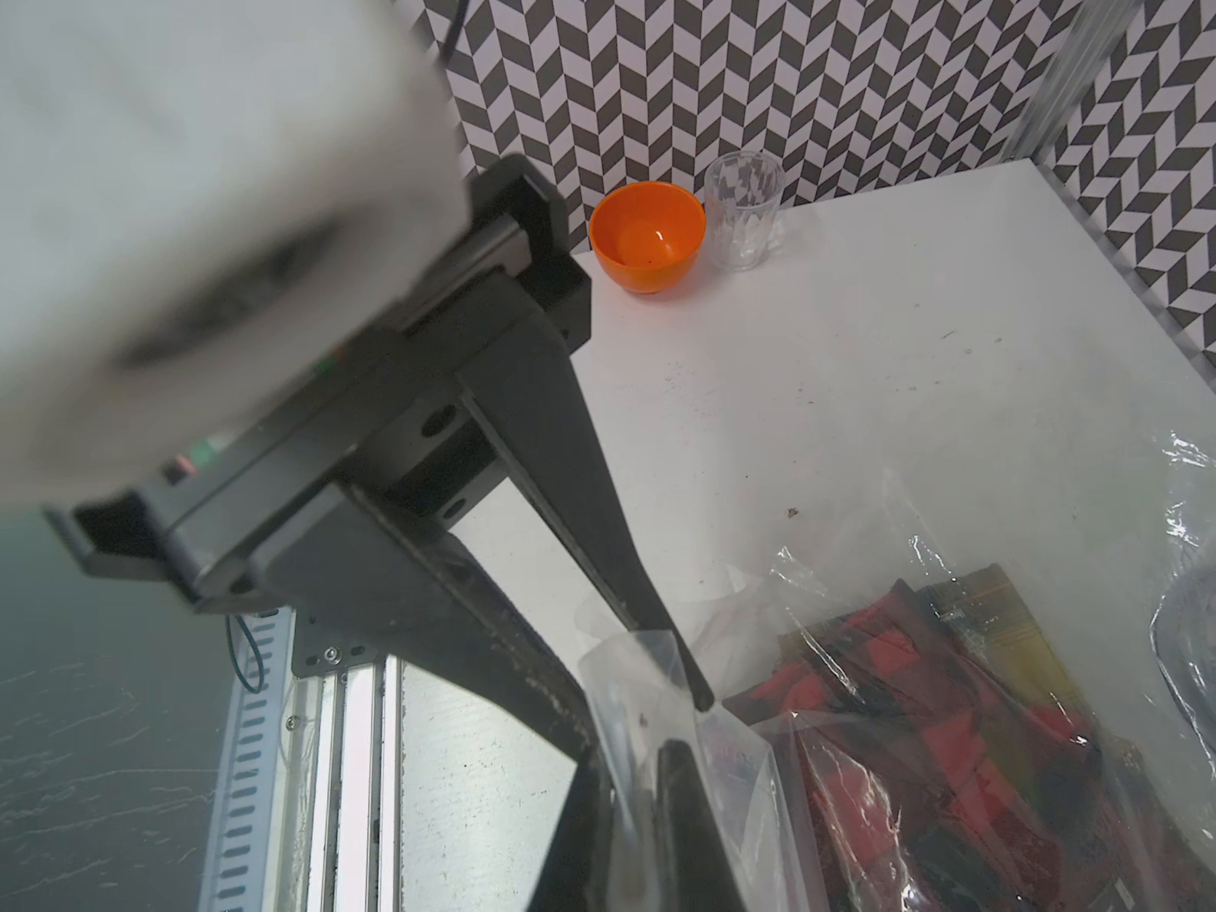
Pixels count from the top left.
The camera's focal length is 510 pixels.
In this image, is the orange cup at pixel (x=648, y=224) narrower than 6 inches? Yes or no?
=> Yes
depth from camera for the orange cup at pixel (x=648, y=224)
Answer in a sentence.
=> It's 21.9 inches away.
